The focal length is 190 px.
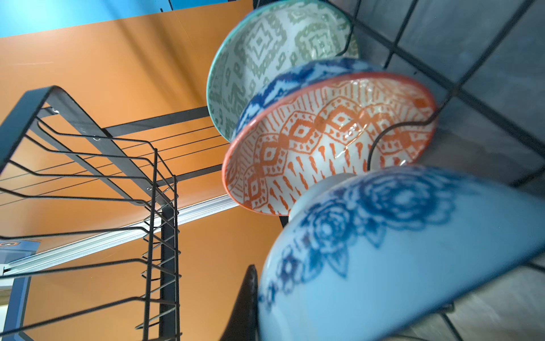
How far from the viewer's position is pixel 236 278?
2.160 ft

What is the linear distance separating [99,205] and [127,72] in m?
0.432

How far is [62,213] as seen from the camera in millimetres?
494

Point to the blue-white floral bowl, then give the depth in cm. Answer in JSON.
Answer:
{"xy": [398, 251], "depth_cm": 4.6}

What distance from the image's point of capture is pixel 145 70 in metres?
0.262

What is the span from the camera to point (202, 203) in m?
0.729

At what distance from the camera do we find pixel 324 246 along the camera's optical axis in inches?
2.19

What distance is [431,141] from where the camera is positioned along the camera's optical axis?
0.366 feet

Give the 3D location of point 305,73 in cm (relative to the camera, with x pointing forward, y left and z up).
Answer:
(7.7, -1.6, 3.5)

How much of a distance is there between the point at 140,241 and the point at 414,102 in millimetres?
868

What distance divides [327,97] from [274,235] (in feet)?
2.155

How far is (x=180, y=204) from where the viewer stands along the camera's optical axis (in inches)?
26.77

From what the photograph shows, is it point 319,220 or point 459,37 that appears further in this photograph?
point 459,37

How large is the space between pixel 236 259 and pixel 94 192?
457 millimetres

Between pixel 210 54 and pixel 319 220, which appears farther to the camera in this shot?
pixel 210 54

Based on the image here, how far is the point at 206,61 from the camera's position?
27.9 centimetres

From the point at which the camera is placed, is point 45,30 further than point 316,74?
Yes

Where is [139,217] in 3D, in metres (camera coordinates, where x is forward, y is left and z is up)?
(0.660, 0.438, -0.168)
